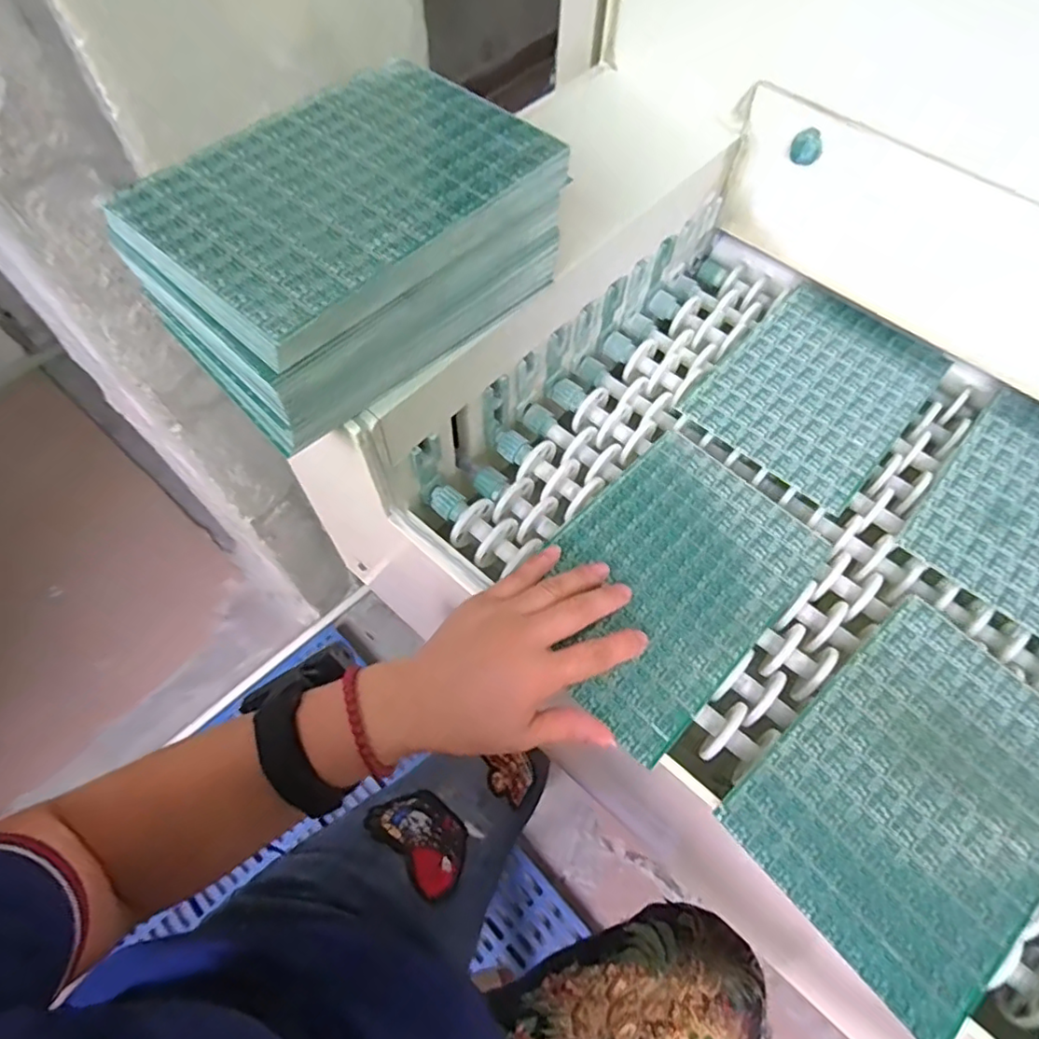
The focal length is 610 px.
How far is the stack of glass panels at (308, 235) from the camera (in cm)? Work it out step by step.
Endpoints: (195, 359), (546, 132)
Physical size ≈ 24.0 cm
Size in pixels = √((546 - 195)² + (359 - 132)²) = 418 px
Distance = focal length · physical size / size in pixels = 610 · 24.0 / 418 = 35.0 cm
